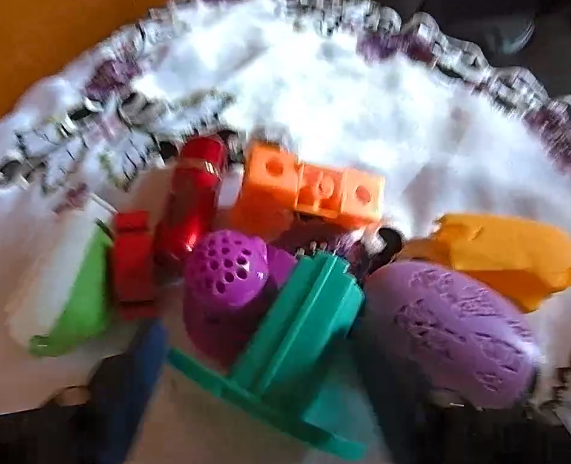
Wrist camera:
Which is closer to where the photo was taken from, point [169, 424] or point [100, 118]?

point [169, 424]

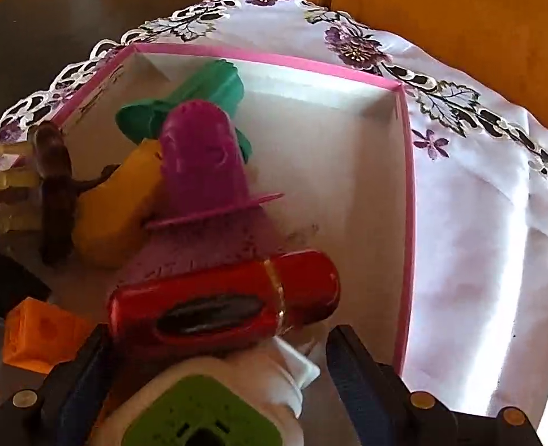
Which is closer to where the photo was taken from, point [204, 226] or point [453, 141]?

point [204, 226]

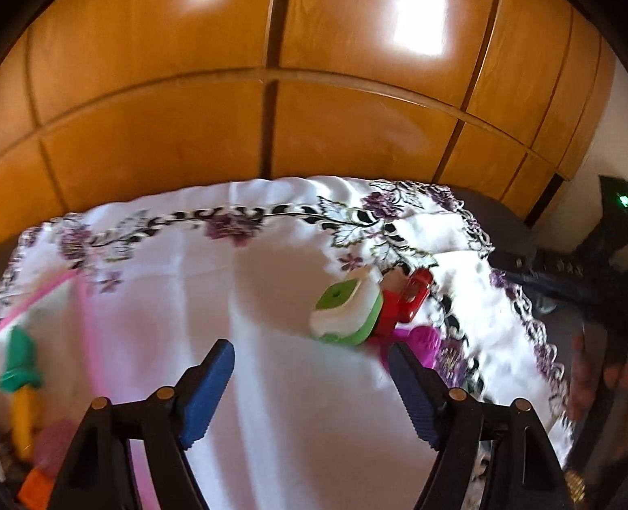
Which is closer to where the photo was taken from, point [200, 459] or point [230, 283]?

point [200, 459]

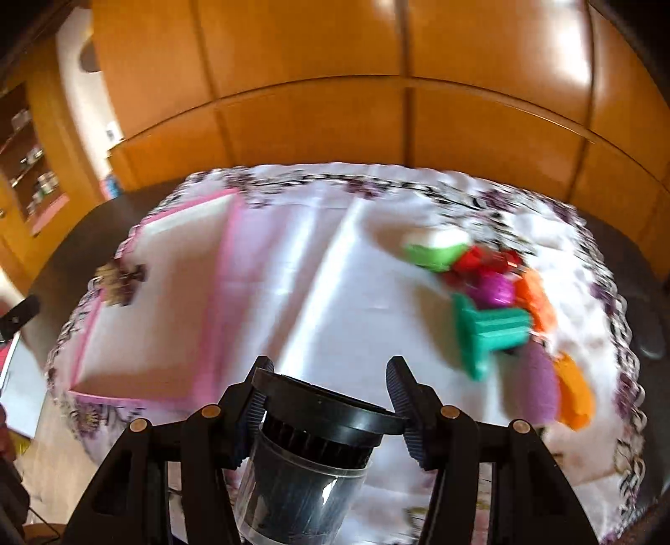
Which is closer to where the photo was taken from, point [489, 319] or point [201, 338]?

point [489, 319]

